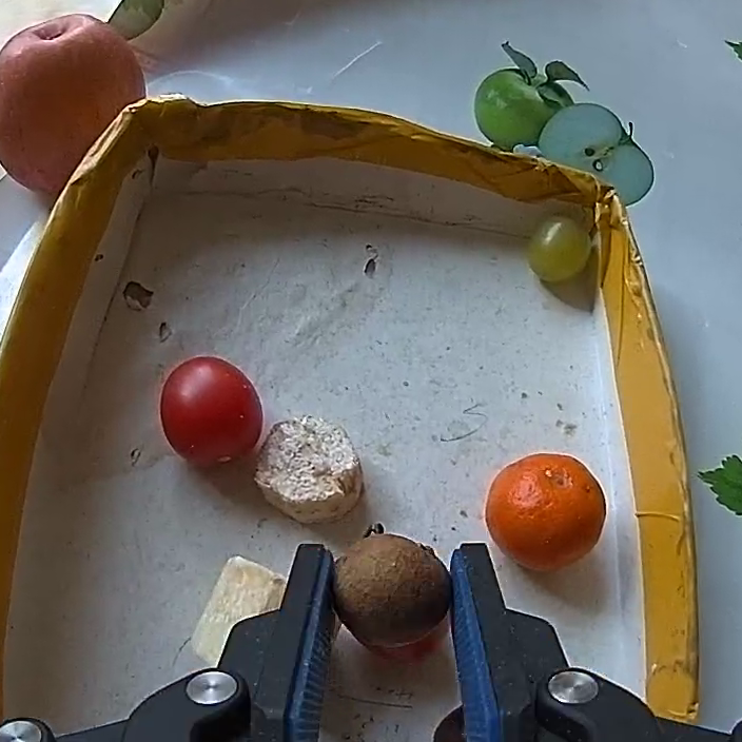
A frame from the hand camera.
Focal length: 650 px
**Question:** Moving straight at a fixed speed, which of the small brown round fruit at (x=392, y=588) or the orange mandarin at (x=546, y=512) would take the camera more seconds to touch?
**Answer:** the orange mandarin

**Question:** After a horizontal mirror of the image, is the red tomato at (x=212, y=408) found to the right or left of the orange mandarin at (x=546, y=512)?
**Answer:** right

